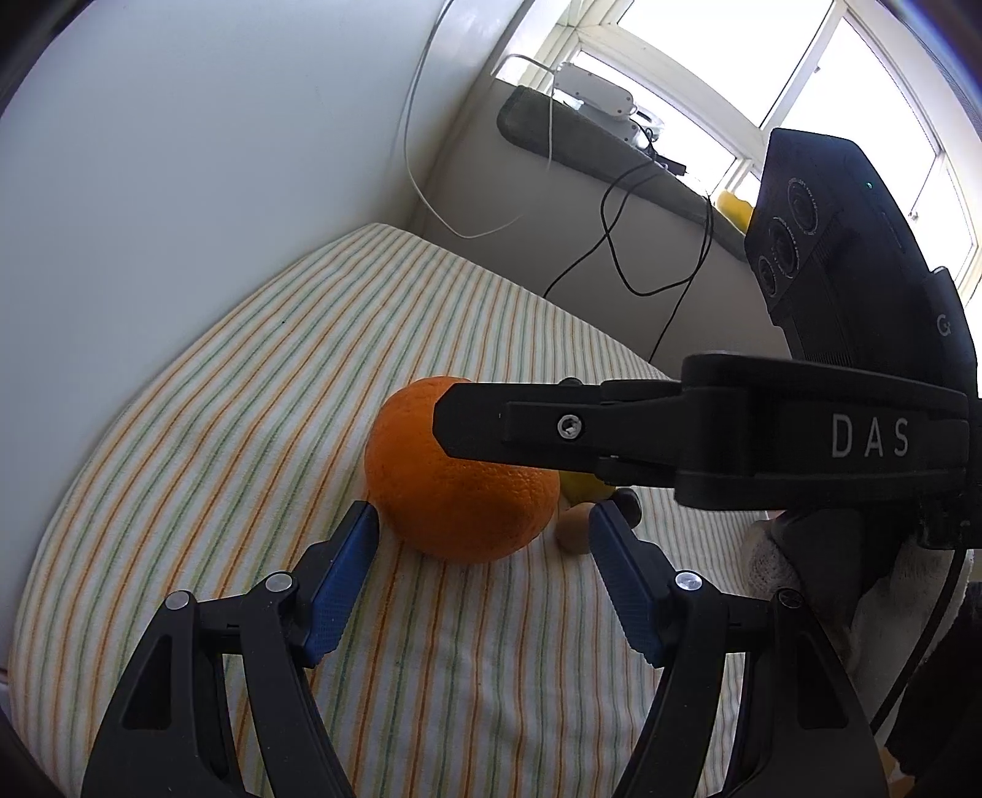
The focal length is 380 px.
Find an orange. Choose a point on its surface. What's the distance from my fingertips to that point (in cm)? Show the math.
Where the fingertips would meet: at (483, 506), depth ~ 13.1 cm
Orange: at (458, 511), depth ~ 10.7 cm
Ahead = object depth - fingertip depth = 10.7 - 13.1 = -2.4 cm
Right of the fingertips ~ -0.7 cm
Down from the fingertips ~ -0.5 cm
Distance = sqrt(ahead**2 + right**2 + down**2) = sqrt((-2.4)**2 + (-0.7)**2 + (-0.5)**2) = 2.5 cm
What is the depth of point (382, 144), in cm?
24.3
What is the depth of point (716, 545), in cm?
21.8
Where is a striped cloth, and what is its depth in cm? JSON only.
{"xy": [492, 680], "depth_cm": 11.0}
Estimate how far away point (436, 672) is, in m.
0.104
